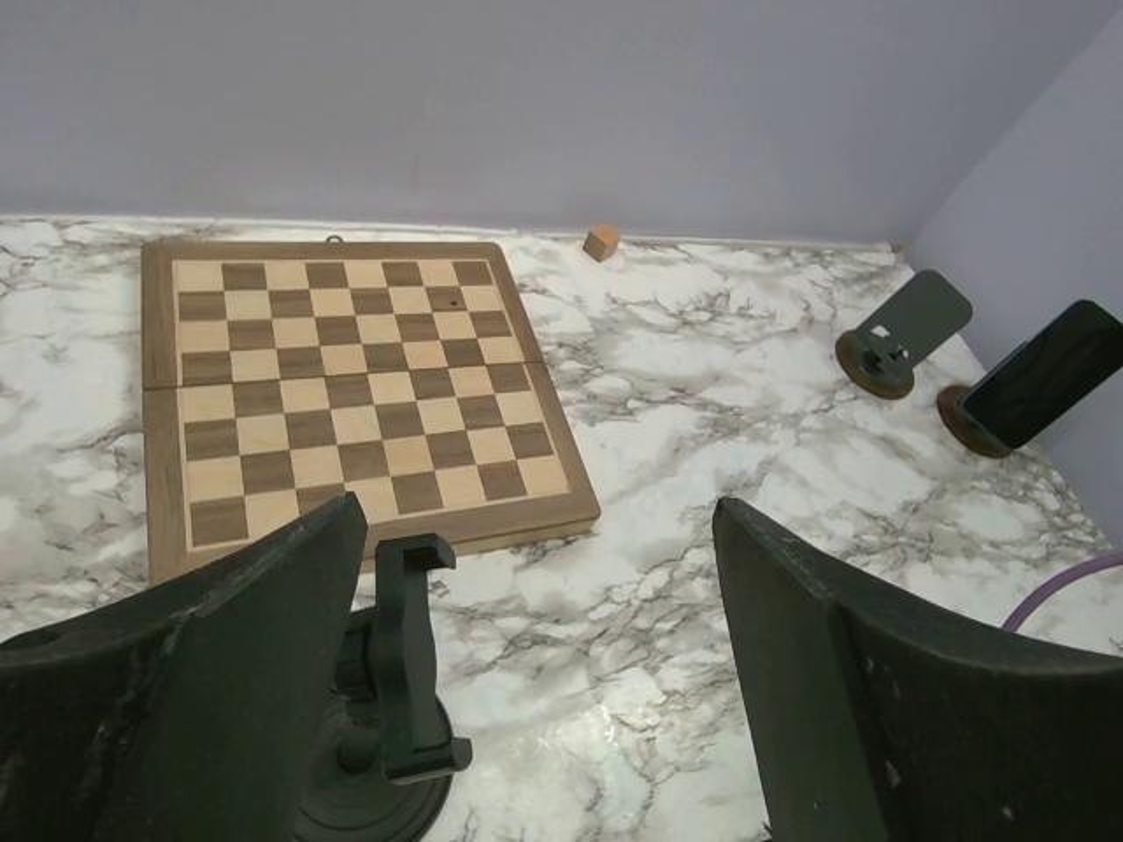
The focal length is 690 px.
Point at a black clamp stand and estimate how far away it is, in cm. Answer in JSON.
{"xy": [879, 355], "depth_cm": 69.4}
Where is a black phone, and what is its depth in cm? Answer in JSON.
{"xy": [1074, 355], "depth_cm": 63.9}
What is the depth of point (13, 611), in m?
0.381
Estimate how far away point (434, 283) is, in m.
0.584
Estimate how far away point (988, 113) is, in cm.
76.0
